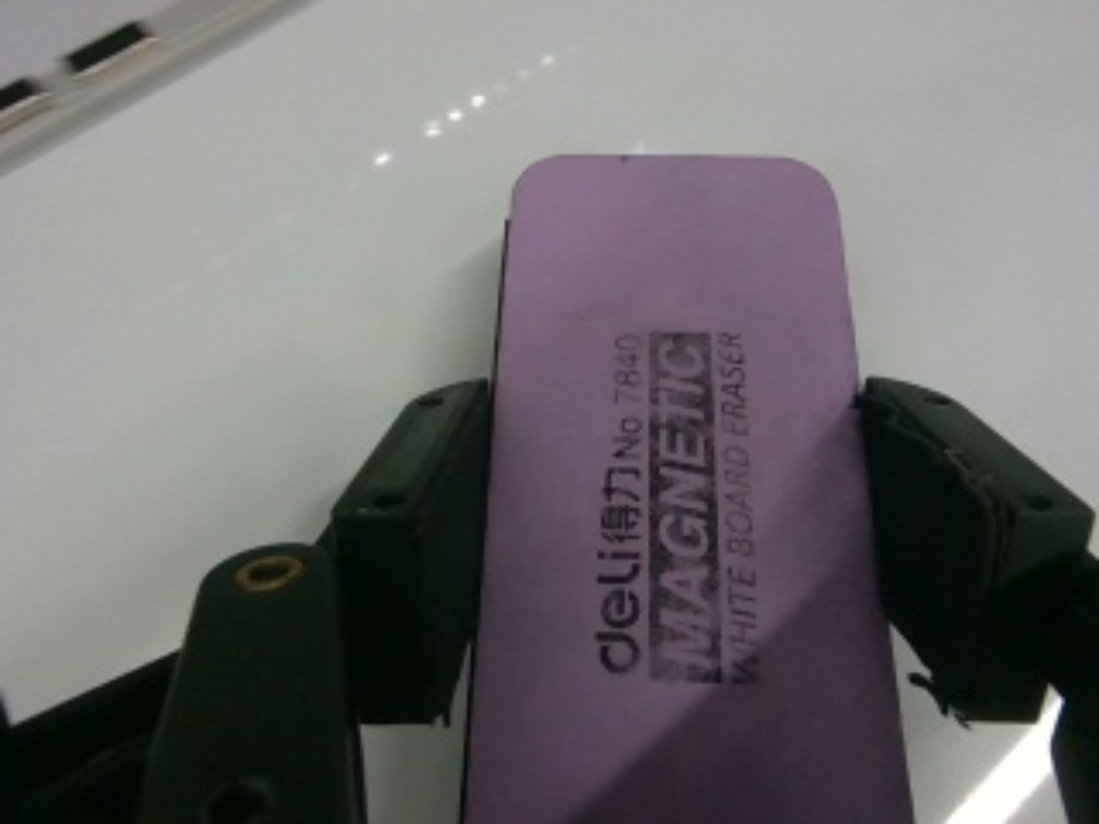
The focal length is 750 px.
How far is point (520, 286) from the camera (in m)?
0.10
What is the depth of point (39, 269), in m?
0.14
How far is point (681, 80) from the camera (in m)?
0.16
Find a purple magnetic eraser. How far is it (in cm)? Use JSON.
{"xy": [688, 695], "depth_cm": 7.6}
